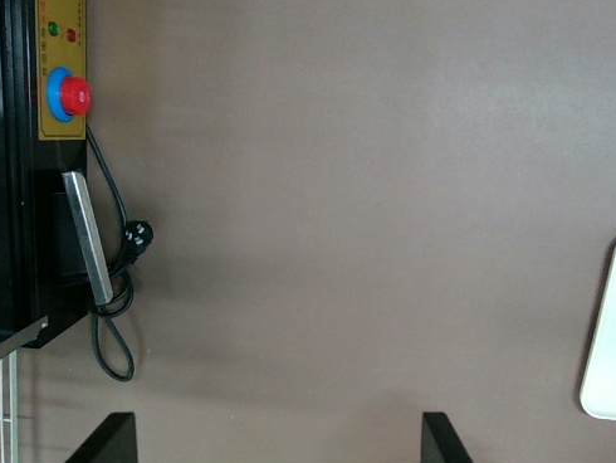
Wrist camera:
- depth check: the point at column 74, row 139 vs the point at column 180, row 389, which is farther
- That would be the point at column 180, row 389.
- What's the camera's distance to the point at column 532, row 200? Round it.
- It's 58 centimeters away.
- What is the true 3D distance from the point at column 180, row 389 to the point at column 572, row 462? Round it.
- ~55 centimeters
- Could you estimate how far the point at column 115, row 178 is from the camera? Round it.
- Estimated at 61 centimeters.
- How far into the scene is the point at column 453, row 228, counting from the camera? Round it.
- It's about 59 centimeters away.
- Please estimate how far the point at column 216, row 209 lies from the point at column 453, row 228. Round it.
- My estimate is 29 centimeters.
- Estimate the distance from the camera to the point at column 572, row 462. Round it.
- The point at column 572, row 462 sits about 64 centimeters away.
